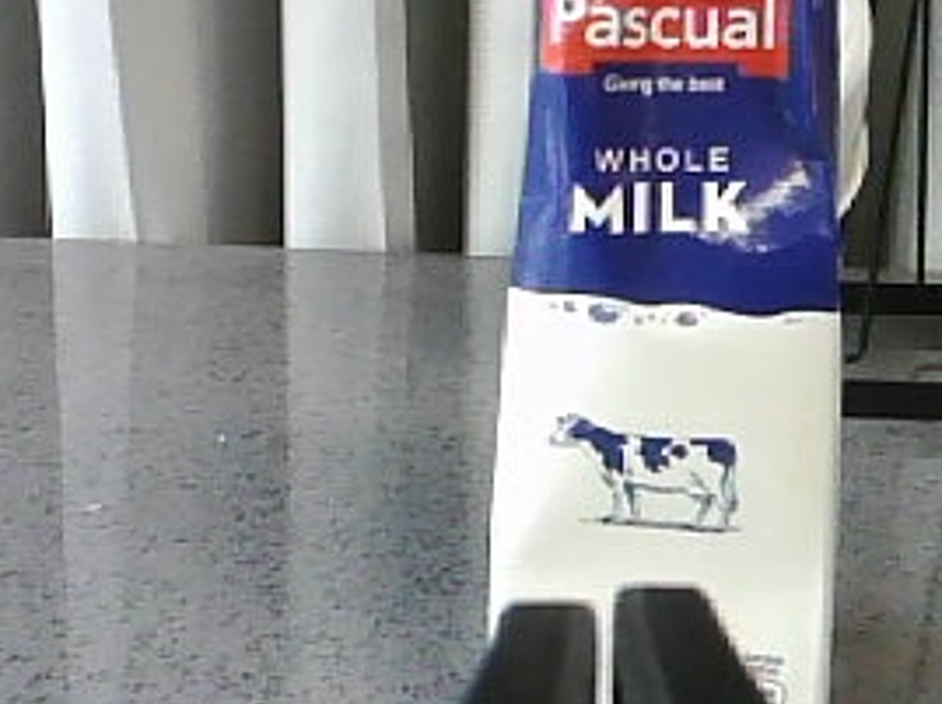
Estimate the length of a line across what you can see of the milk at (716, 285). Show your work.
Actual size ≈ 6.4 cm
Opposite edges: (514, 275), (839, 292)
Size in pixels = √((839 − 514)² + (292 − 275)²) = 325 px
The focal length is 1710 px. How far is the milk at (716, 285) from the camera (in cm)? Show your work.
Distance from the camera = focal length × actual size / size in pixels = 1710 × 6.4 / 325 = 33.7 cm
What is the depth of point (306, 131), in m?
0.758
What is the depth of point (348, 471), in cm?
52.6
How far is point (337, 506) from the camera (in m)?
0.503
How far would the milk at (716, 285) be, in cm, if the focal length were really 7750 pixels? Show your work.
Distance from the camera = focal length × actual size / size in pixels = 7750 × 6.4 / 325 = 152.6 cm
